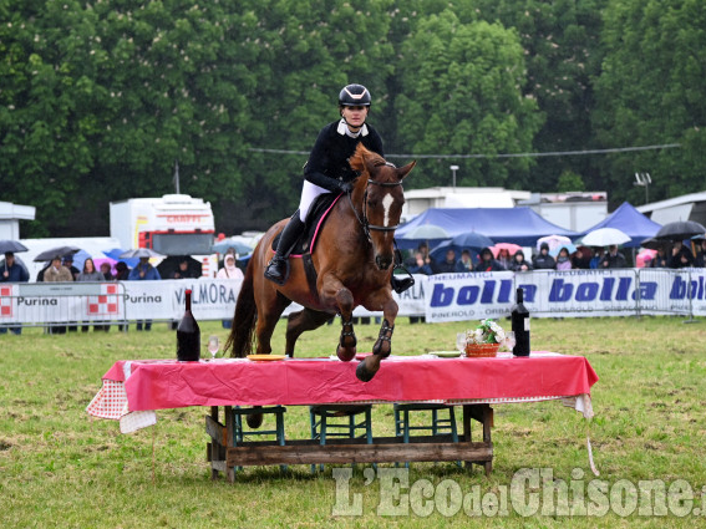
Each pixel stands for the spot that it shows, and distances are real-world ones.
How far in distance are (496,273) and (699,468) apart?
3762 centimetres

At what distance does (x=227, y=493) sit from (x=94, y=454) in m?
4.35

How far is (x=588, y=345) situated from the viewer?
4263cm

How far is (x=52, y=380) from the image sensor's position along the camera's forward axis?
3409 cm

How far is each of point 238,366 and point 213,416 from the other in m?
1.76

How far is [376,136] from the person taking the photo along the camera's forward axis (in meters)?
19.4

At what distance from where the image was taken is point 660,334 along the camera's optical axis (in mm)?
46944

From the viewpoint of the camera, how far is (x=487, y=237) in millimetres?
75879

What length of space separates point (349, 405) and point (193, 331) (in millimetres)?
1353

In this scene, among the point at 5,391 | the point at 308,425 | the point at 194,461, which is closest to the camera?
the point at 194,461

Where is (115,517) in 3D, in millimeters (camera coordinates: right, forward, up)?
(-1577, 16248, -1676)

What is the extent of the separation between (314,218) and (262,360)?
1827 millimetres

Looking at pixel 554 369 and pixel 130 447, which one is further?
pixel 130 447

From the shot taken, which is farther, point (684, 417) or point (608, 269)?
point (608, 269)

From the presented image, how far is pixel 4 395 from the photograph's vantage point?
30574mm

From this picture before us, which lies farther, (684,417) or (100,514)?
(684,417)

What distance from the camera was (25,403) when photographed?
95.0 feet

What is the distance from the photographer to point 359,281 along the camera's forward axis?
18625mm

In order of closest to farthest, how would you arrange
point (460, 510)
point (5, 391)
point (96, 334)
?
point (460, 510) → point (5, 391) → point (96, 334)

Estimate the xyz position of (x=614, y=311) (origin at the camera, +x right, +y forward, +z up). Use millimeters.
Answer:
(6080, 56975, -1100)

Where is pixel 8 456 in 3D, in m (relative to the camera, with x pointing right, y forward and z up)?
(-3.05, 21.65, -1.69)

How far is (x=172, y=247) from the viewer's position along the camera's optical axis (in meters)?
80.0

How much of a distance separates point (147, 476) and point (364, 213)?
118 inches
